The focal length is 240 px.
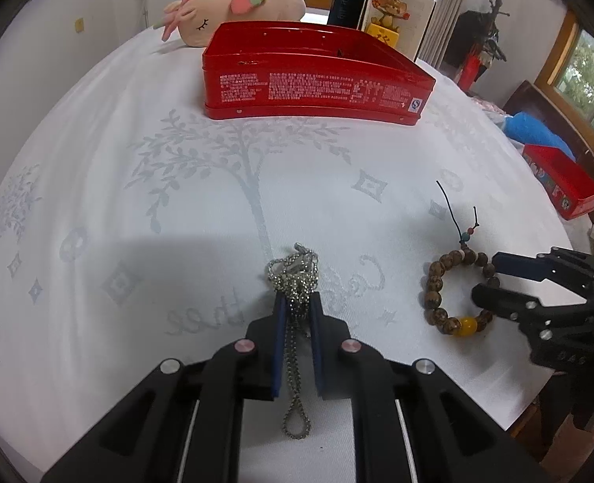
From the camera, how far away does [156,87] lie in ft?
0.793

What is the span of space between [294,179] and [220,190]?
0.054 metres

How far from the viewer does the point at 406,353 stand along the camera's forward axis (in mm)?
121

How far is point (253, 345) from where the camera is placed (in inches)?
3.11

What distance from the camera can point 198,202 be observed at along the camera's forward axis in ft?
0.511

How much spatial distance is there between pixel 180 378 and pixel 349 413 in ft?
0.297

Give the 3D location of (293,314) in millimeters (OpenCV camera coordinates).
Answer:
(-2, 38, 123)

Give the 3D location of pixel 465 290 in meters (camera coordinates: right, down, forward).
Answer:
(0.124, 0.036, 0.144)

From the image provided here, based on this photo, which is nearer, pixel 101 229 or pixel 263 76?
pixel 101 229

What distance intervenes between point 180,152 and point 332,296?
0.165 metres

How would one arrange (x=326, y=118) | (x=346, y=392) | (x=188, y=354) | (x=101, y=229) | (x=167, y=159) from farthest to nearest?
(x=326, y=118)
(x=167, y=159)
(x=101, y=229)
(x=188, y=354)
(x=346, y=392)

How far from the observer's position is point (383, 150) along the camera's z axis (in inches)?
8.25

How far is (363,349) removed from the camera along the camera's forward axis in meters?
0.076

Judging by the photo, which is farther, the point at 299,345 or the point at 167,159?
the point at 167,159

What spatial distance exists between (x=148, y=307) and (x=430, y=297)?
0.560 feet

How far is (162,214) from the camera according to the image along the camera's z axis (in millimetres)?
148

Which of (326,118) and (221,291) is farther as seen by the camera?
(326,118)

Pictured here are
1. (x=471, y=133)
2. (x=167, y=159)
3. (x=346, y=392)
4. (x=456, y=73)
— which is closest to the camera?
(x=346, y=392)

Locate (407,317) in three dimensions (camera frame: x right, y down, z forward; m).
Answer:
(0.067, 0.046, 0.132)

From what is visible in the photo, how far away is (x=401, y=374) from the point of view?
6.8 centimetres

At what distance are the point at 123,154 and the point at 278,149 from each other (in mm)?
149

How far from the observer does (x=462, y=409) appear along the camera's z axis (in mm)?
45

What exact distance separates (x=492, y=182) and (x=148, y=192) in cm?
36.4
